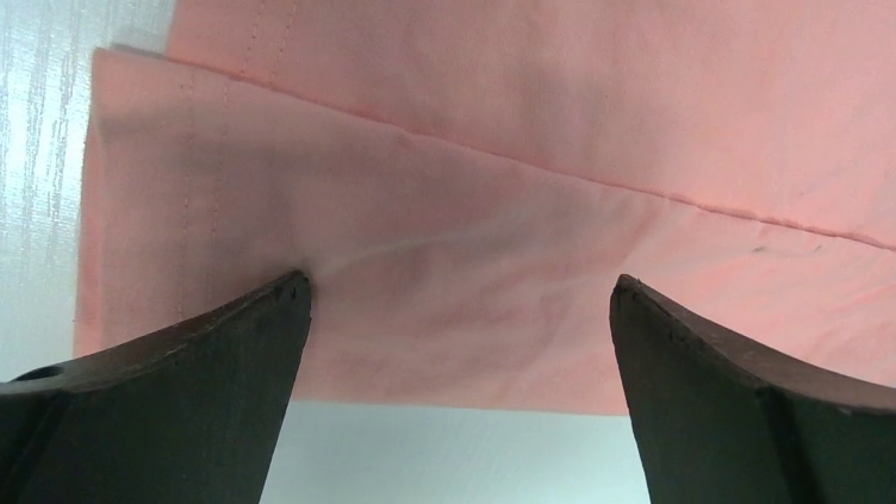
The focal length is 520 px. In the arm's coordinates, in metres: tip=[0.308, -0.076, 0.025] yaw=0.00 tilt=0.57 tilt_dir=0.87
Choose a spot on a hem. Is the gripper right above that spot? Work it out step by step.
Hem: pixel (452, 399)
Where the gripper would land: (438, 253)
Offset right in the image ~ 0.005 m
Offset up in the image ~ -0.067 m
Image right, in the arm's axes = (cos(yaw), sin(yaw)) = (cos(0.00), sin(0.00)) = (1.000, 0.000)
Image up, in the arm's axes = (-sin(yaw), cos(yaw)) = (0.000, 1.000)
Move = offset right * image right + offset up * image up = 0.005 * (1.000, 0.000) + (-0.067) * (0.000, 1.000) = (0.005, -0.067) m
Target = tip + move = (0.308, -0.076) + (0.005, -0.067) = (0.313, -0.143) m
Length of the move = sqrt(0.005**2 + (-0.067)**2) = 0.067 m
Lined up (within 0.02 m)? 0.067 >= 0.02, so no
